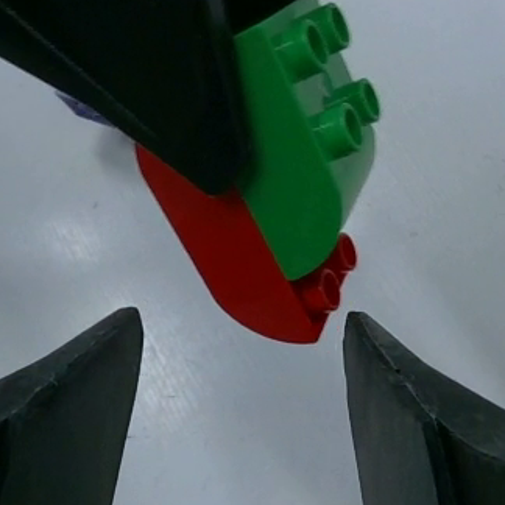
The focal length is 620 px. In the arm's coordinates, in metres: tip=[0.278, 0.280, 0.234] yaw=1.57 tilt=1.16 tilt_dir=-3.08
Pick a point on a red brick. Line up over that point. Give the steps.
Red brick: pixel (250, 268)
Spot straight below the gripper: (239, 323)
Offset right in the image ≈ 0.006 m
Offset up in the image ≈ 0.007 m
Image right, in the arm's axes = (cos(yaw), sin(yaw)) = (cos(1.57), sin(1.57)) = (0.001, 1.000)
Image up, in the arm's axes = (-sin(yaw), cos(yaw)) = (-1.000, 0.001)
Move = offset right × image right + offset up × image up = 0.006 × (0.001, 1.000) + 0.007 × (-1.000, 0.001) = (-0.007, 0.006) m
Target = tip + move = (0.278, 0.280) + (-0.007, 0.006) = (0.271, 0.286) m
Length of the move = √((-0.007)² + 0.006²) = 0.009 m
Lined up to begin with (within 0.02 m)? 0.009 < 0.02, so yes
